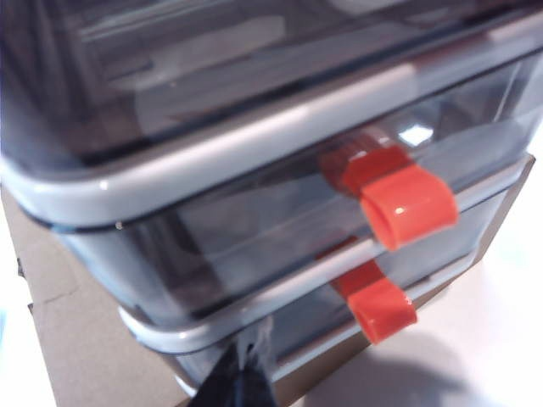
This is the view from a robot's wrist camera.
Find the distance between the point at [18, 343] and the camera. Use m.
0.249
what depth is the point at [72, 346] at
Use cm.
15.0
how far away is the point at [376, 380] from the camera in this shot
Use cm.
21.7
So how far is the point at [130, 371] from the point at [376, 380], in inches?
5.4
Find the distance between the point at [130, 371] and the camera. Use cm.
14.2
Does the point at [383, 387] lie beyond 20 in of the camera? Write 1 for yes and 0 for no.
0
